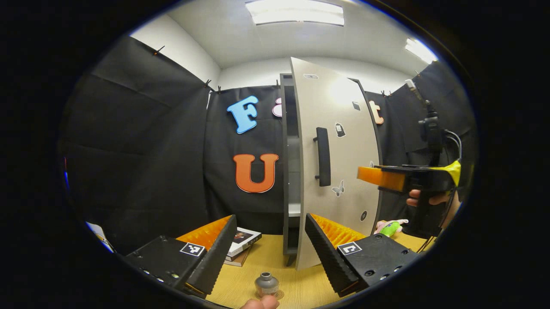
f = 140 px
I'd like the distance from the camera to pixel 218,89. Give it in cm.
115.8 cm
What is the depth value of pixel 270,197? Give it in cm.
83.4 cm
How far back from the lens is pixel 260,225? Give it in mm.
821 mm
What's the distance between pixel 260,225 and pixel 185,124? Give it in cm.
95.3 cm
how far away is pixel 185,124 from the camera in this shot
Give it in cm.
80.8 cm
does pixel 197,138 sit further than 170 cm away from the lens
no
